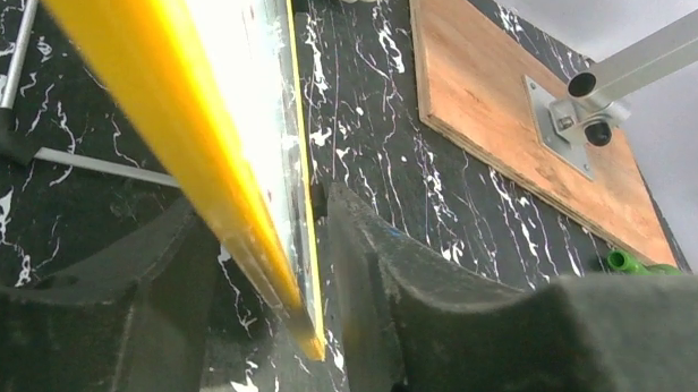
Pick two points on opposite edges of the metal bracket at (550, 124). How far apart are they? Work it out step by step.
Real size ≈ 11.7 cm
Endpoints: (525, 83), (582, 175)
Apparent size = √((582 - 525)² + (175 - 83)²) = 108 px
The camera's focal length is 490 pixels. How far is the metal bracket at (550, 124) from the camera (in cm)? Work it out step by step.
Distance = focal length · real size / apparent size = 490 · 11.7 / 108 = 53.1 cm
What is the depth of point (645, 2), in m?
0.73
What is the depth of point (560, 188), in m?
0.48
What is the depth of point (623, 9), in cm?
73.4
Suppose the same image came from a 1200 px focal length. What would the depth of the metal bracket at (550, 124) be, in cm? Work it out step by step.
Distance = focal length · real size / apparent size = 1200 · 11.7 / 108 = 130.0 cm
